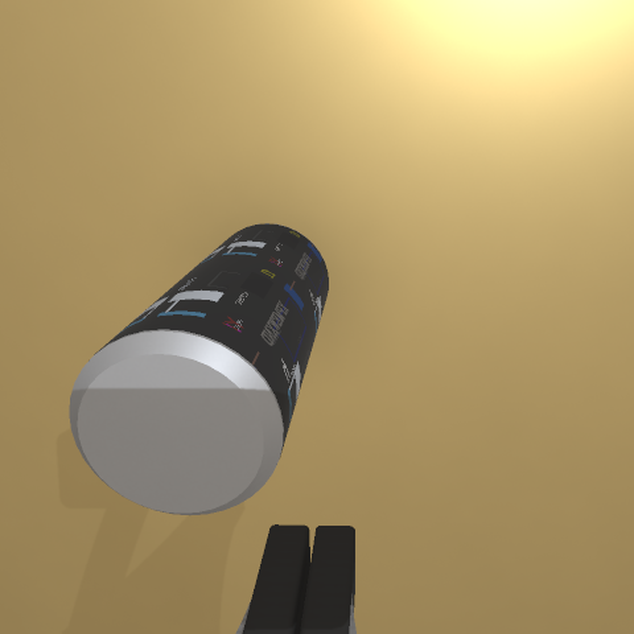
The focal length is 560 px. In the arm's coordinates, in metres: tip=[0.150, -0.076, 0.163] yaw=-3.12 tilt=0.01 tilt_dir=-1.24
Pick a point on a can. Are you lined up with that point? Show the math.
Can: at (205, 377)
Where the gripper would land: (358, 268)
Error right in the image ≈ -0.030 m
Error up in the image ≈ 0.012 m, ignoring height (the point only appears below the landing spot because of the viewpoint)
Image right, in the arm's axes = (cos(yaw), sin(yaw)) = (cos(-3.12), sin(-3.12)) = (-1.000, -0.022)
Image up, in the arm's axes = (-sin(yaw), cos(yaw)) = (0.022, -1.000)
Move = error right * image right + error up * image up = -0.030 * (-1.000, -0.022) + 0.012 * (0.022, -1.000) = (0.030, -0.011) m
New position = tip + move = (0.150, -0.076) + (0.030, -0.011) = (0.180, -0.087) m
Length of the move = sqrt(0.030^2 + (-0.011)^2) = 0.032 m
Lined up (within 0.02 m)? 0.032 >= 0.02, so no
